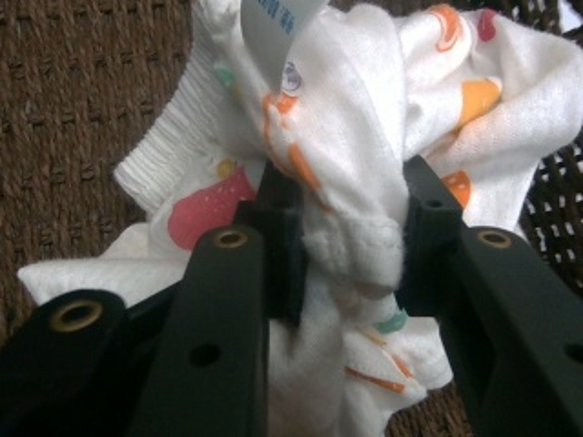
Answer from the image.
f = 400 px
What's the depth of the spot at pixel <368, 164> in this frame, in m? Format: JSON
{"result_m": 0.081}

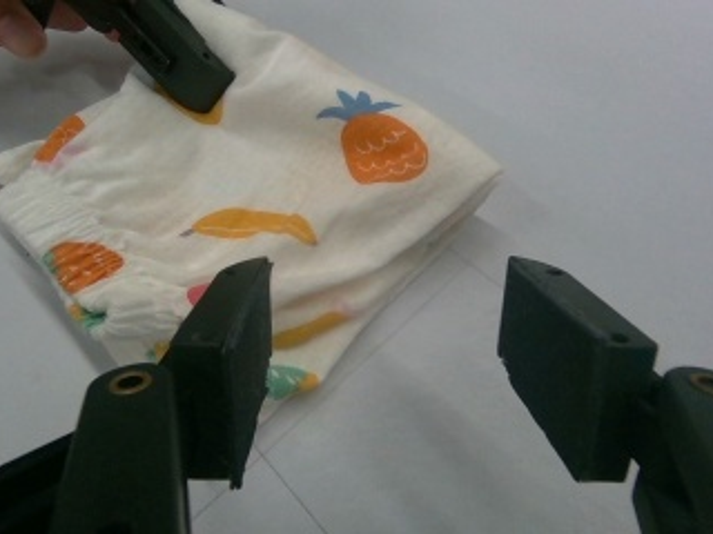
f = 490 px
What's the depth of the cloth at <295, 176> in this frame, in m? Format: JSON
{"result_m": 0.163}

